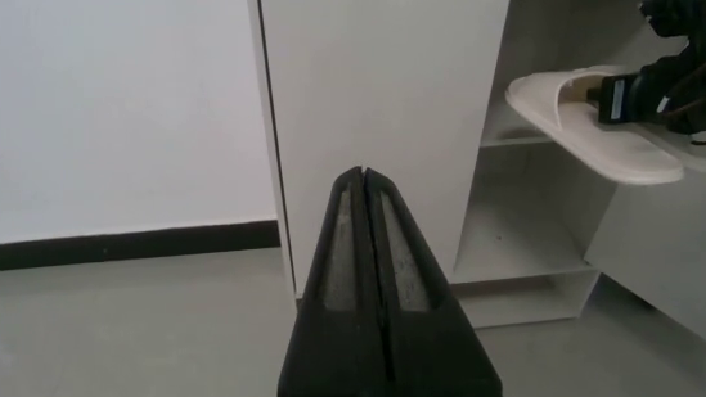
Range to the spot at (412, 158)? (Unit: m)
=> Somewhere near 0.508 meters.
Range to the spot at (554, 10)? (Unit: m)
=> Somewhere near 0.699 meters.
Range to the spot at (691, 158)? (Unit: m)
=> Somewhere near 0.363 meters.
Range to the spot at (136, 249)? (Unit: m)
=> Somewhere near 0.831 meters.
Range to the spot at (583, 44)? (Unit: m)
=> Somewhere near 0.674 meters.
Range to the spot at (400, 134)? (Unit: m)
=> Somewhere near 0.486 meters.
